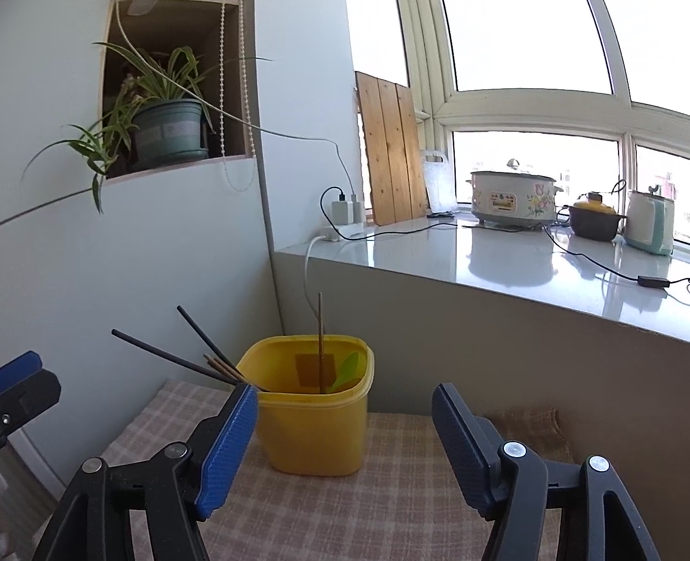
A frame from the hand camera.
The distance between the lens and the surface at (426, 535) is 0.223 m.
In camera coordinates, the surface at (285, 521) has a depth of 0.252 m.
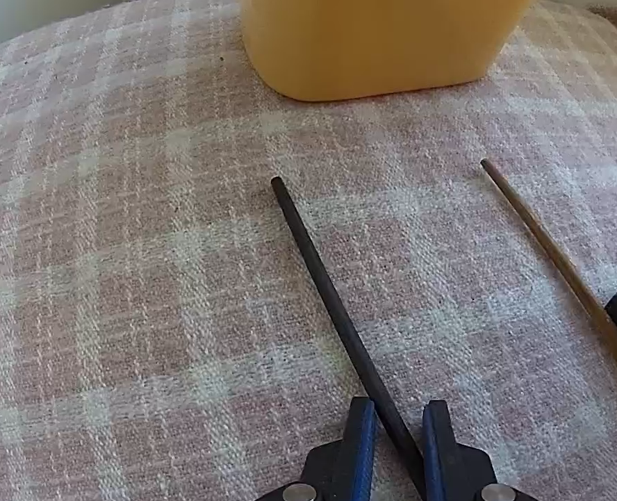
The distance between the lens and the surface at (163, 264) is 0.139 m.
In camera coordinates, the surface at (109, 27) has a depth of 0.205 m.
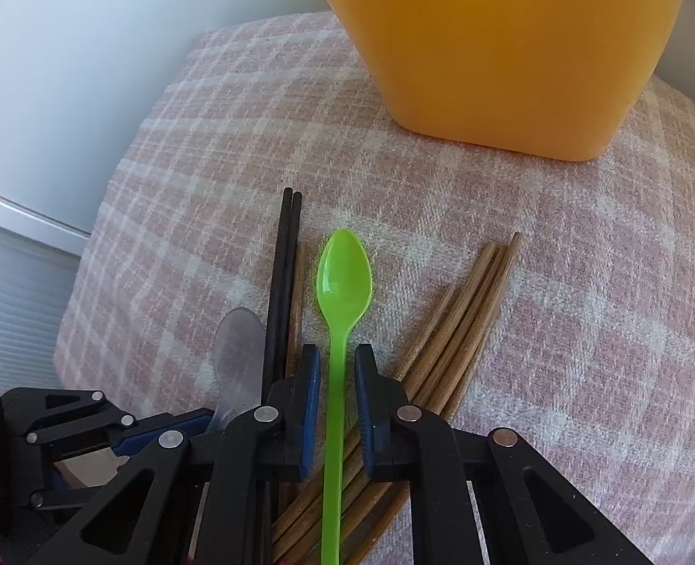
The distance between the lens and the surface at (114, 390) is 0.173 m.
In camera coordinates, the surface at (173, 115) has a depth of 0.221 m.
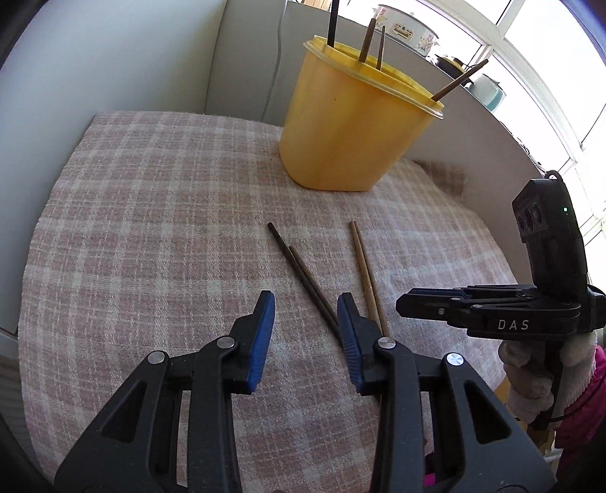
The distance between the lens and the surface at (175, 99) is 0.341 m.
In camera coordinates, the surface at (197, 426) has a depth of 0.040 m.
